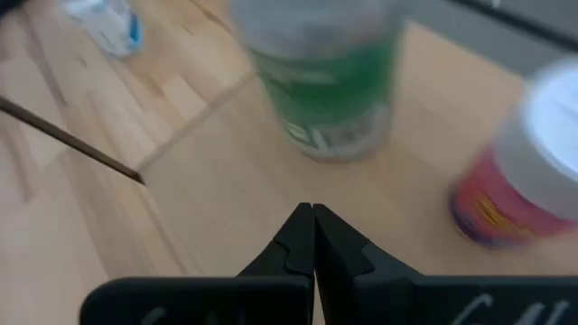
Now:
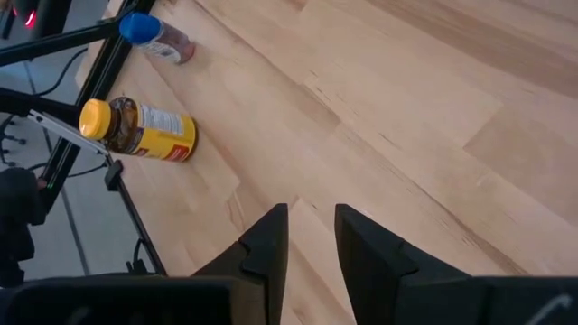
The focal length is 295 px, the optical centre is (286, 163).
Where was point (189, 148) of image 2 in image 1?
out of view
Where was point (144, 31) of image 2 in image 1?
out of view
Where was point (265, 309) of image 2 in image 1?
on the gripper
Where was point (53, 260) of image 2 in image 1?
out of view
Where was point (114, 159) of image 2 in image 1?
out of view
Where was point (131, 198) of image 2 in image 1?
out of view
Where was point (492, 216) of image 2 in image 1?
out of view
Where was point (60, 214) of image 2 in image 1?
out of view
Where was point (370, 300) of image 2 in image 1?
on the gripper
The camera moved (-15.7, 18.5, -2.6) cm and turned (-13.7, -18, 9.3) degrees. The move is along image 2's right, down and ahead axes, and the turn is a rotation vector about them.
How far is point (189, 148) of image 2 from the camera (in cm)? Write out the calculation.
Match in image 1: out of view, so can't triangulate
Depth ≈ 42.0 cm
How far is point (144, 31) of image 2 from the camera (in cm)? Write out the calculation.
Match in image 1: out of view, so can't triangulate
Depth ≈ 40.1 cm
